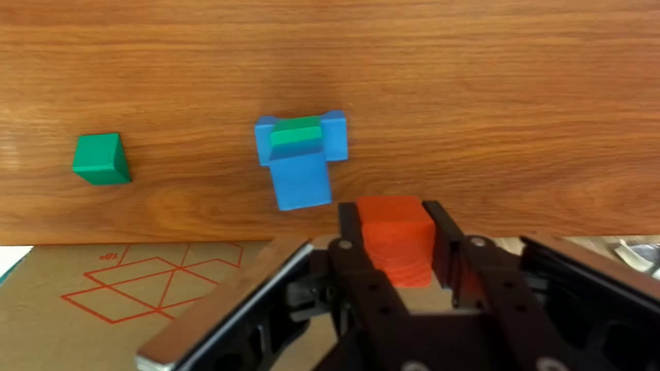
Which is closer to the camera if you compare the spot at (519, 271) and the orange block at pixel (397, 243)?
a. the spot at (519, 271)
b. the orange block at pixel (397, 243)
a.
Depth to the counter at pixel (490, 114), please.
a. 41.3 centimetres
b. 27.7 centimetres
b.
From where this photo was taken, how far away is the spot at (382, 68)?
a. 17.3 centimetres
b. 7.4 centimetres
c. 26.4 centimetres
d. 11.3 centimetres
c.
Along the viewing direction, how far away is the spot at (577, 110)?
a. 43.7 centimetres
b. 27.6 centimetres
b.
Of the spot at (184, 32) and the spot at (364, 191), which sits deeper in the scene?
a. the spot at (184, 32)
b. the spot at (364, 191)
b.
Which one's further back, the spot at (414, 213) or the spot at (595, 246)?
a. the spot at (595, 246)
b. the spot at (414, 213)
a.
